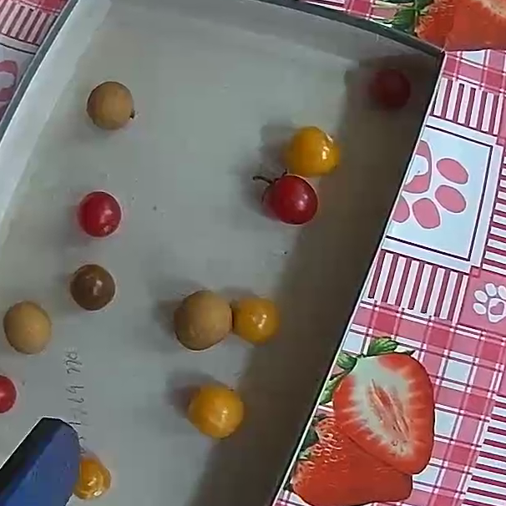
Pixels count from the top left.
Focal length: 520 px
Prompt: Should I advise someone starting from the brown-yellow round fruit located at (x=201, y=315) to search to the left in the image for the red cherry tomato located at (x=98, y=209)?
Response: Yes.

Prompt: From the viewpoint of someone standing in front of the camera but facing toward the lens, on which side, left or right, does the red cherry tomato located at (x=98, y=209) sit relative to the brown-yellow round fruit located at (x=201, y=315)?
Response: Right.

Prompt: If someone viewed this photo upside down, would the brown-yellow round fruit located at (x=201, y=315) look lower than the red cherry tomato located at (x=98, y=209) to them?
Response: No.

